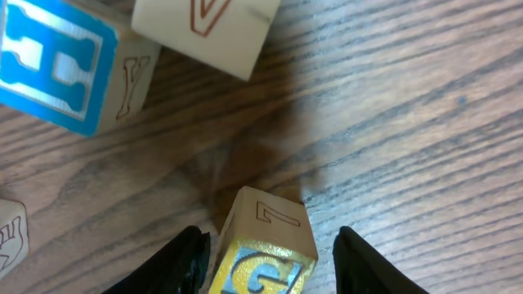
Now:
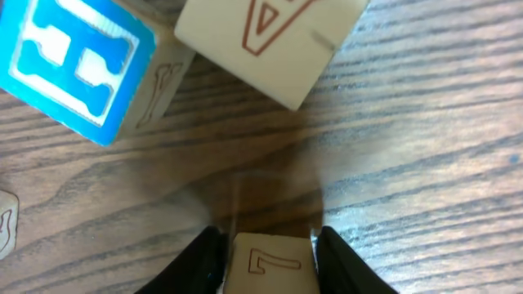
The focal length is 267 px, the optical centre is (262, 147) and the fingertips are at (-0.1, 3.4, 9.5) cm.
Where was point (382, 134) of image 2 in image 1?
[342, 95]
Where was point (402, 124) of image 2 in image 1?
[358, 83]
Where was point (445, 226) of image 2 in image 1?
[413, 171]
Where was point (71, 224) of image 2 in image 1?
[76, 222]
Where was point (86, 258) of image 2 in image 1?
[95, 251]
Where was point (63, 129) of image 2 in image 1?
[53, 134]
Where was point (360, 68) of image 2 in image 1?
[311, 37]
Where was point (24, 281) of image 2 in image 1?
[43, 281]
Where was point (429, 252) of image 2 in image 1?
[403, 198]
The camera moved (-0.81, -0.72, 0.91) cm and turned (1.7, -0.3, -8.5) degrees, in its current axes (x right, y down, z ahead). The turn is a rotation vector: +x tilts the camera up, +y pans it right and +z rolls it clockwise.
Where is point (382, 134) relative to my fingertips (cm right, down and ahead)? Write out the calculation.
Match in image 1: (342, 95)
Lens distortion: small
Without the rotation = (342, 95) rotated by (-1.7, 0.3, 8.5) degrees = (349, 116)
Parallax in x = 349 - 382 = -33 px
Pixels from centre = 349 - 262 = 87 px
Depth = (focal length · move right - pixels from centre · move ahead) / parallax = (267 · (-0.81) - 87 · 0.91) / (-33) = (-216.27 - 79.17) / (-33) = -295.44 / (-33) = 9.0 cm
Right of the camera = (x - centre x) · depth / focal length = (382 - 262) · 9.0 / 267 = 4.0 cm
Down from the camera = (y - centre y) · depth / focal length = (134 - 147) · 9.0 / 267 = -0.4 cm
From the fingertips = (right, down, depth) - fingertips = (4.0, -0.4, 9.0) - (-0.1, 3.4, 9.5) = (4.1, -3.8, -0.5) cm
Between the fingers? no
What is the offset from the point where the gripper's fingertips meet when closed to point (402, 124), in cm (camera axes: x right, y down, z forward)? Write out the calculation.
Match in image 1: (358, 83)
Lens distortion: small
Without the rotation = (358, 83) rotated by (-1.7, 0.3, 8.5) degrees = (367, 106)
Parallax in x = 367 - 402 = -35 px
Pixels from centre = 367 - 262 = 105 px
Depth = (focal length · move right - pixels from centre · move ahead) / parallax = (267 · (-0.81) - 105 · 0.91) / (-35) = (-216.27 - 95.55) / (-35) = -311.82 / (-35) = 8.9 cm
Right of the camera = (x - centre x) · depth / focal length = (402 - 262) · 8.9 / 267 = 4.7 cm
Down from the camera = (y - centre y) · depth / focal length = (124 - 147) · 8.9 / 267 = -0.8 cm
From the fingertips = (right, down, depth) - fingertips = (4.7, -0.8, 8.9) - (-0.1, 3.4, 9.5) = (4.8, -4.2, -0.6) cm
Between the fingers? no
